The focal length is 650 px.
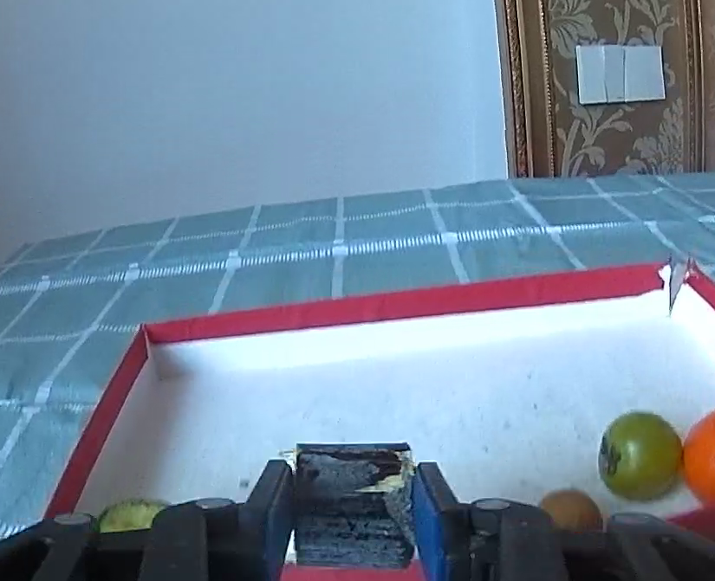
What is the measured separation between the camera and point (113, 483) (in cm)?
26.0

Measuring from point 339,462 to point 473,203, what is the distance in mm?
510

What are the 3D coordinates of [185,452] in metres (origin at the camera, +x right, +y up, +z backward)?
(-0.081, -0.075, -0.288)

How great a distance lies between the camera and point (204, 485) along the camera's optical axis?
266 millimetres

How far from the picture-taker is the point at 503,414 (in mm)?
293

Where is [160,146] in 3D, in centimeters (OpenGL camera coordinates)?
(-26.3, 19.5, -82.6)

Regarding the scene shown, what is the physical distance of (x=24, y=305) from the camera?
1.644 ft

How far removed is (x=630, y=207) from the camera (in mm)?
570

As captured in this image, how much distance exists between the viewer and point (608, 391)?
0.984 feet

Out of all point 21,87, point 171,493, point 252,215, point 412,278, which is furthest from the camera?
point 21,87

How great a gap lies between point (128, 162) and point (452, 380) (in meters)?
0.651

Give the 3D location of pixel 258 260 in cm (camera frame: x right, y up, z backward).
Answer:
(-8.2, 2.5, -53.2)

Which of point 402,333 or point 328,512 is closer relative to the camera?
point 328,512

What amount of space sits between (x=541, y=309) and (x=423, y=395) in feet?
0.302

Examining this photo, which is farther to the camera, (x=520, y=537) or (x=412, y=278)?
(x=412, y=278)

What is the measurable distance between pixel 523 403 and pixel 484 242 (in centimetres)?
23.9

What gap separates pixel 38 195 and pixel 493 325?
0.694 m

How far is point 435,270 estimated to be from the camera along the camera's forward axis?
0.474 metres

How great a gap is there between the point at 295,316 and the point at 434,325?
7.7 centimetres

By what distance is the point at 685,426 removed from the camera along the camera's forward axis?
0.266 meters

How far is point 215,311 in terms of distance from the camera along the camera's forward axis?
0.449m

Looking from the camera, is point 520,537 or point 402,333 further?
point 402,333

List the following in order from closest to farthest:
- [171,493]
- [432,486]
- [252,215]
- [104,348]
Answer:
[432,486] < [171,493] < [104,348] < [252,215]
